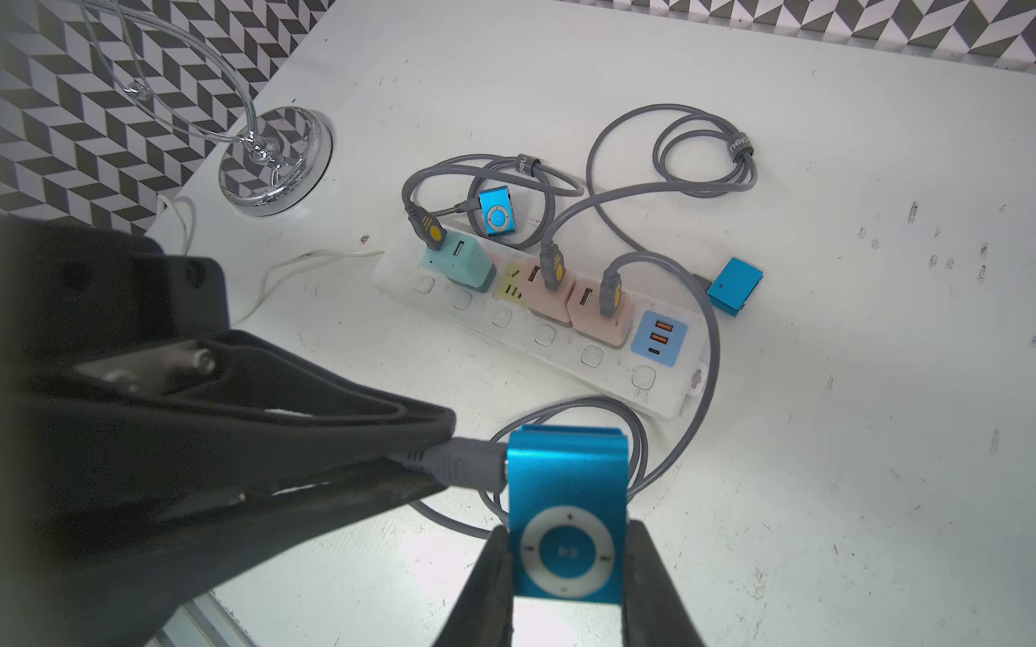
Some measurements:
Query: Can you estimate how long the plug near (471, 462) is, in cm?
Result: It's about 3 cm long.
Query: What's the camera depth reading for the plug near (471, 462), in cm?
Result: It's 9 cm away.
